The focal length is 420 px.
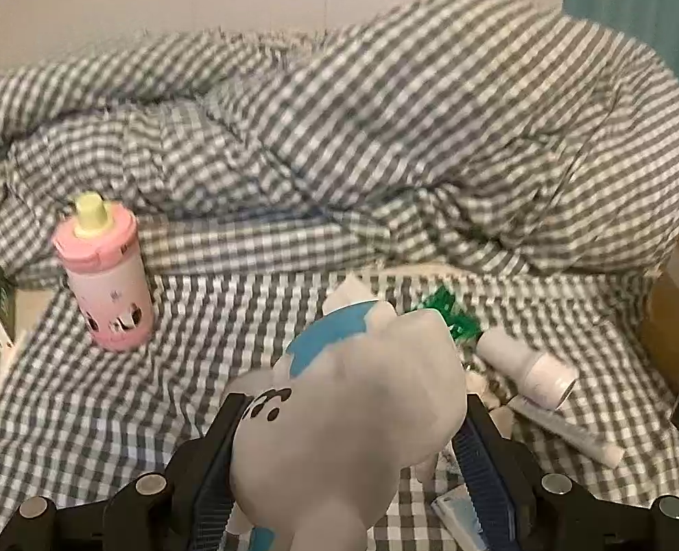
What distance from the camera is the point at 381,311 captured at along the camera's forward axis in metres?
0.102

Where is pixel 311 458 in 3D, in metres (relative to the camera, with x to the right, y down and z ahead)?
(-0.006, 0.038, 0.082)

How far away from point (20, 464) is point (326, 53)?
474 millimetres

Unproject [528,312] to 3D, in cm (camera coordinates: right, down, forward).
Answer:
(20.4, 3.8, 42.5)

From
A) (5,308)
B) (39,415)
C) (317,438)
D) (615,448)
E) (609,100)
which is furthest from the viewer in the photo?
(609,100)

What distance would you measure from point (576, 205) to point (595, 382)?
19.8 cm

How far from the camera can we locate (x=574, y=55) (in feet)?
1.261

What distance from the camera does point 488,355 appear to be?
1.200ft

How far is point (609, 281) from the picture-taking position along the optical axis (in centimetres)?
44.7

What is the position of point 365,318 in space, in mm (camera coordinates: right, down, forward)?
(6, 10, 100)

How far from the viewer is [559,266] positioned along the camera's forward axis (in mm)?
448

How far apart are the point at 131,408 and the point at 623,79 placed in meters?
0.699

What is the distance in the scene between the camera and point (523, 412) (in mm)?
319

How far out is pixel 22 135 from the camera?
15.56 inches

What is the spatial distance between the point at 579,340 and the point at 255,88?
16.81 inches

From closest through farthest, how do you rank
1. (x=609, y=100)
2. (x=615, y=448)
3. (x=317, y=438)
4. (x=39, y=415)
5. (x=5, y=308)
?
1. (x=317, y=438)
2. (x=615, y=448)
3. (x=39, y=415)
4. (x=5, y=308)
5. (x=609, y=100)

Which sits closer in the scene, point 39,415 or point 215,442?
point 215,442

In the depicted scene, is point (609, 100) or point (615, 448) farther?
point (609, 100)

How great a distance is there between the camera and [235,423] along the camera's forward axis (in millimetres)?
98

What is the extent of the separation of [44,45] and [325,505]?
157.7cm

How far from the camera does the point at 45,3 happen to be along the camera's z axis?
91.4cm

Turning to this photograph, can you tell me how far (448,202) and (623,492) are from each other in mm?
357

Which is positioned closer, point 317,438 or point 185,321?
point 317,438
